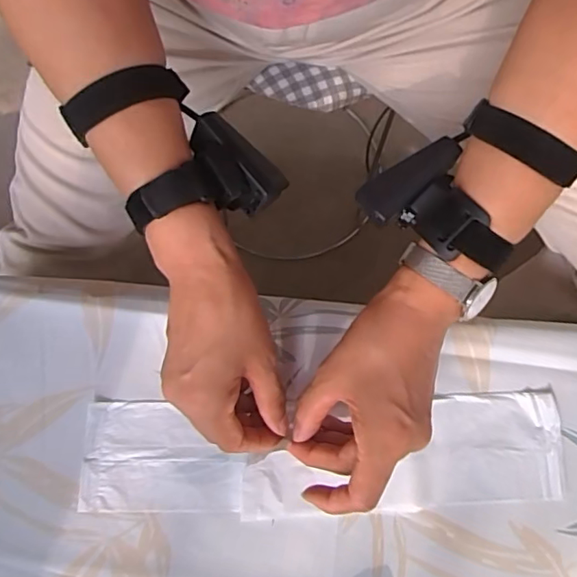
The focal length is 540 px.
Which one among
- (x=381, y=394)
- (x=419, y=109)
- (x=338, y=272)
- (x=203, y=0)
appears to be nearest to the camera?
(x=381, y=394)

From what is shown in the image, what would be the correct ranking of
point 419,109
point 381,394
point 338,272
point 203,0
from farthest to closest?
point 338,272
point 419,109
point 203,0
point 381,394

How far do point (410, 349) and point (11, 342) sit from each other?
1.004 ft

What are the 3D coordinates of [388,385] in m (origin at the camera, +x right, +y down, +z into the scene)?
(0.059, 0.057, 0.315)

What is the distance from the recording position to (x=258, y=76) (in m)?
0.524

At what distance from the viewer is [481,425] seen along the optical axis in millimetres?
415

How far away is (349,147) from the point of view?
3.291 ft

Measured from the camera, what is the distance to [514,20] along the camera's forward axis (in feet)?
1.380

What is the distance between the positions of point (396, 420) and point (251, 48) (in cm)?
31.8

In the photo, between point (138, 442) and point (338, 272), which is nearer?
point (138, 442)

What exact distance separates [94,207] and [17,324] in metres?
0.140

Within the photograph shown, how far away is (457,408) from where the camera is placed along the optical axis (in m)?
0.418

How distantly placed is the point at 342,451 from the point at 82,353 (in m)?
0.216

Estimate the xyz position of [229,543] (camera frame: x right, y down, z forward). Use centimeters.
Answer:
(-4.2, 18.4, 39.0)

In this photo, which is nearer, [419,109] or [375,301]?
[375,301]

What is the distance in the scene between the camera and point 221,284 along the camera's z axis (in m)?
0.328

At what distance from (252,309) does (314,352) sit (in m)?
0.109

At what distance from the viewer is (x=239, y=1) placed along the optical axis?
0.368 m

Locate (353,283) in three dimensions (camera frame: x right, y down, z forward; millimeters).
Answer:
(113, -9, 933)

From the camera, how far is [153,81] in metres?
0.347

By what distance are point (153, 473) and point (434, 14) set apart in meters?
0.412

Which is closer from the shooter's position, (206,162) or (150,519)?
(206,162)

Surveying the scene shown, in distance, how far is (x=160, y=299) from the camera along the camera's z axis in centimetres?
44.2
